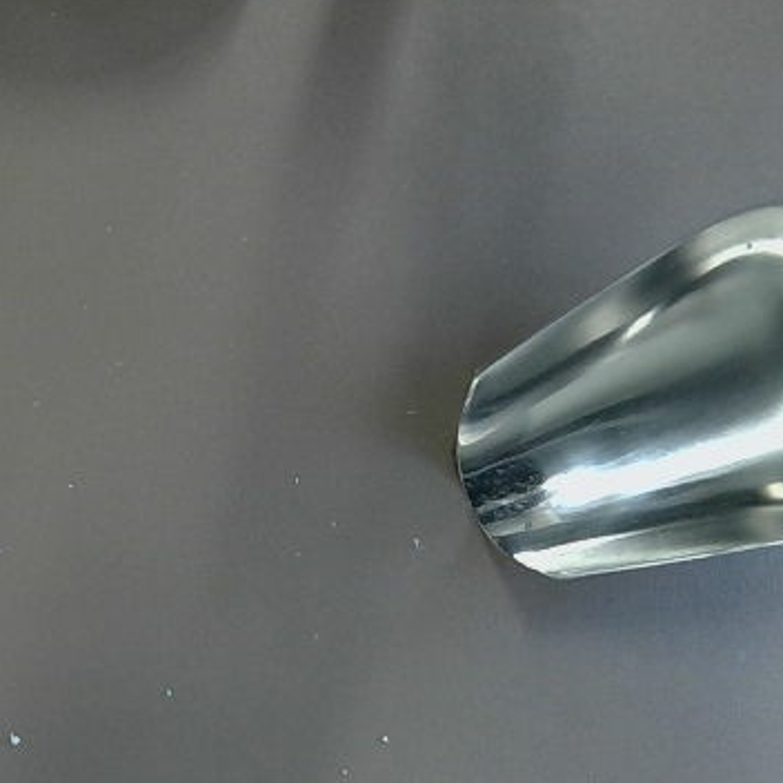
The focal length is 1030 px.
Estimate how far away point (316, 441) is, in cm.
33.4
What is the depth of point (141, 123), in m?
0.351
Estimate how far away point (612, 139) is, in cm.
34.3
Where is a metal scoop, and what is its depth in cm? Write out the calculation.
Position in the image: (770, 383)
Endpoints: (717, 224), (780, 542)
Apparent size = √((780 − 717)² + (542 − 224)²) = 324 px
Actual size ≈ 9.6 cm
Depth = focal length × actual size ÷ apparent size = 1030 × 9.6 ÷ 324 = 30.5 cm
